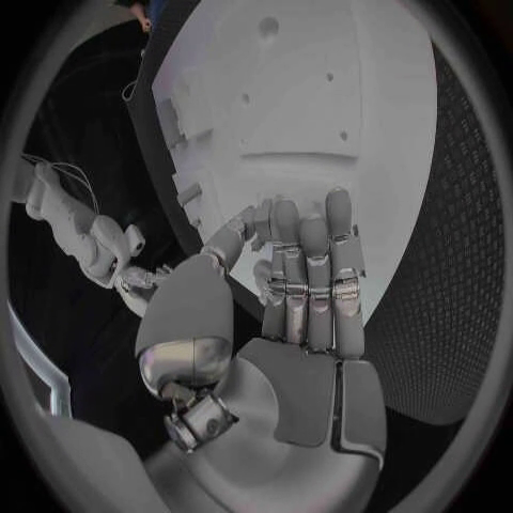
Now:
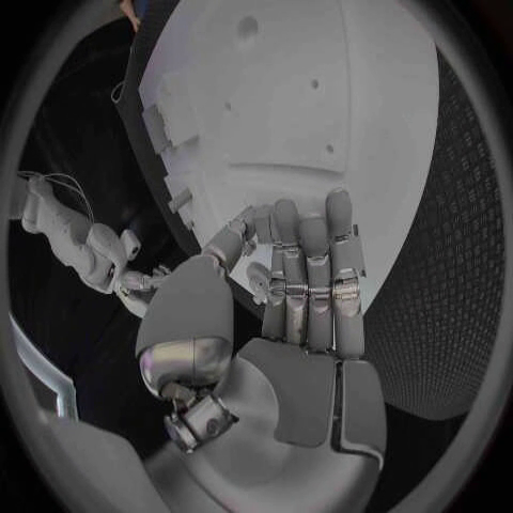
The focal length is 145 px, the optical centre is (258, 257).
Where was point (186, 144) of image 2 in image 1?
[198, 139]
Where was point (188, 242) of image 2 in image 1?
[191, 239]
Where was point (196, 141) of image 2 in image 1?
[209, 135]
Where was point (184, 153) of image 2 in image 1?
[196, 148]
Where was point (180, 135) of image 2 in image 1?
[193, 128]
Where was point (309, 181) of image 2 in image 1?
[322, 172]
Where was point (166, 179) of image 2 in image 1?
[173, 176]
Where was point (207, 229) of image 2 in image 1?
[212, 226]
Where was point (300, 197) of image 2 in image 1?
[313, 187]
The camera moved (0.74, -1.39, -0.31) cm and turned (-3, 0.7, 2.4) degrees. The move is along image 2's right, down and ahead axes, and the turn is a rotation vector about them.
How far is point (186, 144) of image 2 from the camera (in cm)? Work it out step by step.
Same point in image 1: (198, 139)
Lens distortion: too large to triangulate
Depth ≈ 16.2 cm
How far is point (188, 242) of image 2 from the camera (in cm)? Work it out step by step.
Same point in image 1: (191, 239)
Lens distortion: too large to triangulate
Depth ≈ 46.3 cm
